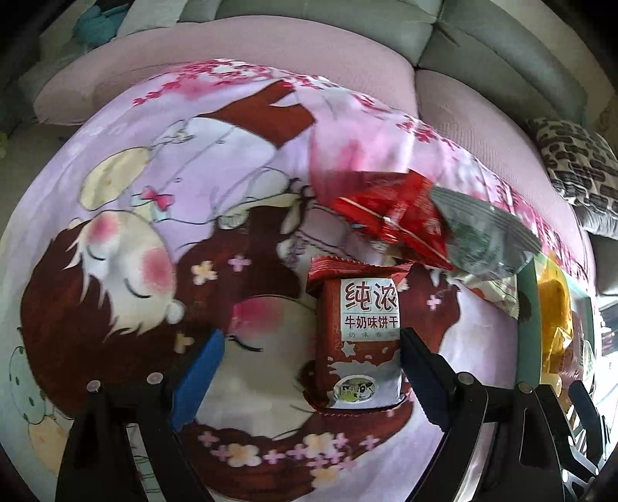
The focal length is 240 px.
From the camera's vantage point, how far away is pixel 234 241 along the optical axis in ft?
0.426

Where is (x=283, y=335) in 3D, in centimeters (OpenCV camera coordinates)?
(-1.3, 3.6, 12.0)

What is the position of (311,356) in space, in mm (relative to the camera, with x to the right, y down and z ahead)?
(2, 47, 118)

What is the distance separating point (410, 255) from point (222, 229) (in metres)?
0.109

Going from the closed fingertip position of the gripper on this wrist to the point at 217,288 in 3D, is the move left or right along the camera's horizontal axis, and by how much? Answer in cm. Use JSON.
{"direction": "left", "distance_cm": 4.9}

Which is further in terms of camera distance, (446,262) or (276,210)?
(276,210)

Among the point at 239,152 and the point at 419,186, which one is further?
the point at 239,152

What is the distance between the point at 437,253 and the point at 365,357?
65mm

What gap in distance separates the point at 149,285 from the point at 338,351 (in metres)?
0.107

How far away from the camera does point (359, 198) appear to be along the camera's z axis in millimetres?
113

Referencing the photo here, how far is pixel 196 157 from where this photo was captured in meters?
0.138

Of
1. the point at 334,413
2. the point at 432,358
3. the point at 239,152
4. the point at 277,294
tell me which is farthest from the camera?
the point at 239,152

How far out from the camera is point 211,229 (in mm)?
129

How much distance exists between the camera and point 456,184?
195mm

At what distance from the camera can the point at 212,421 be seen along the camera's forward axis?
0.312ft

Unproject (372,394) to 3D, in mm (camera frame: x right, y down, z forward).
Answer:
(29, 59, 94)

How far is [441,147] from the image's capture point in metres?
0.213

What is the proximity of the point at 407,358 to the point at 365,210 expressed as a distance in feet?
0.240

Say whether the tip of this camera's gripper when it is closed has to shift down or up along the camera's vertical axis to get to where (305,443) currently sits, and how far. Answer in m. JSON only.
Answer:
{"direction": "down", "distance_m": 0.059}

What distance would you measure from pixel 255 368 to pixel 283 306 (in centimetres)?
3.7

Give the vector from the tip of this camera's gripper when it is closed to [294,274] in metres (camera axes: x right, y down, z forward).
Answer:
(-0.008, -0.030, 0.001)

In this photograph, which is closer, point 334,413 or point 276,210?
point 334,413

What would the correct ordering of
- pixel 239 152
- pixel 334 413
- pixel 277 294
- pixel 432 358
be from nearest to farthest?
pixel 432 358 < pixel 334 413 < pixel 277 294 < pixel 239 152

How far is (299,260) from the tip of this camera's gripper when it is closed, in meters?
0.038

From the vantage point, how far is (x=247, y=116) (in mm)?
163

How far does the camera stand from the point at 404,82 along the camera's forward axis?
35.2 centimetres

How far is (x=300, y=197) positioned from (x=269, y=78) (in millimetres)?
183
